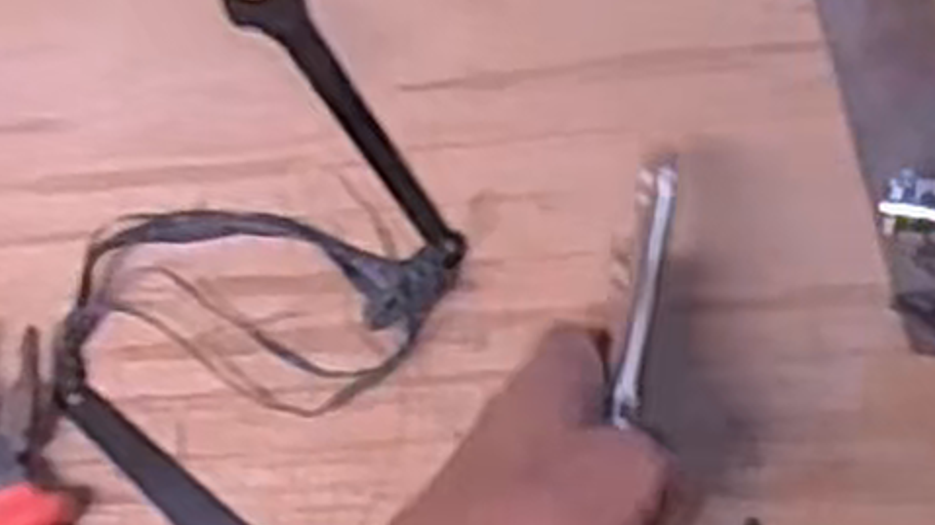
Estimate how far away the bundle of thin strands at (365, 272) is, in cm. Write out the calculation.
Edge pixels: (70, 302), (430, 318)
Actual size ~ 14.3 cm
Size in the image = sqrt((430 - 70)**2 + (318 - 302)**2) = 360 px
Focal length ~ 1560 px
Depth = focal length * actual size / size in the image = 1560 * 14.3 / 360 = 62.0 cm
